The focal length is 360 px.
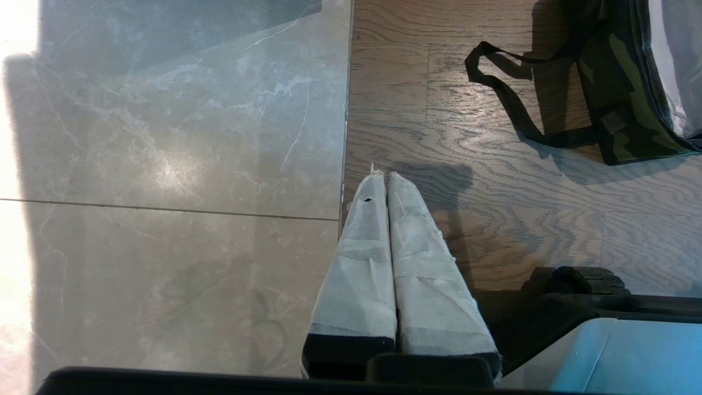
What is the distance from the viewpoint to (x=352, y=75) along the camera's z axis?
21.82 inches

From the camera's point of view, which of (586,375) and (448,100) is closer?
(586,375)

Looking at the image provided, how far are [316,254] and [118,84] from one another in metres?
0.417

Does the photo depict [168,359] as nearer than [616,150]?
No

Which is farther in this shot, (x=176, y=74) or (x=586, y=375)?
(x=176, y=74)

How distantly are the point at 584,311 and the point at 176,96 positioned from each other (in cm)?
60.6

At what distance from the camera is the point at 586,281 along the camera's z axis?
1.522 ft

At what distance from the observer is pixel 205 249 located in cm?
56.4

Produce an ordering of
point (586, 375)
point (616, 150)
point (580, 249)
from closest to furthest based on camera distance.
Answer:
point (586, 375)
point (616, 150)
point (580, 249)

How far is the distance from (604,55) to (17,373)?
1047 mm

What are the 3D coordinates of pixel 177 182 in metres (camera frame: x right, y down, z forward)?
(-0.288, -0.031, 0.560)

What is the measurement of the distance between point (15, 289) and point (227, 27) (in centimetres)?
57.4

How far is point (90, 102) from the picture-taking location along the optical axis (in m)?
0.560

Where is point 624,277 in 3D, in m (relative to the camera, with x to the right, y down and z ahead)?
(0.424, 0.120, 0.566)

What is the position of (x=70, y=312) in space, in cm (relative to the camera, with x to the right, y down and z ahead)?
(-48.7, 18.7, 58.8)

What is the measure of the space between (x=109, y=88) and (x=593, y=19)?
711 mm

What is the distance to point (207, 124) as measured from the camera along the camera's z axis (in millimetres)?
556

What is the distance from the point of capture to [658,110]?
1.333ft

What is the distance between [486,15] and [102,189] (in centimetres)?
66.9

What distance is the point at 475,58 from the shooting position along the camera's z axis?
55.1 cm

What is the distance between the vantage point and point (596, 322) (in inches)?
12.20

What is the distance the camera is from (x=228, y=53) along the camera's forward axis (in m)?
0.552

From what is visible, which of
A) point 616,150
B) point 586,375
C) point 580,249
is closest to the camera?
point 586,375
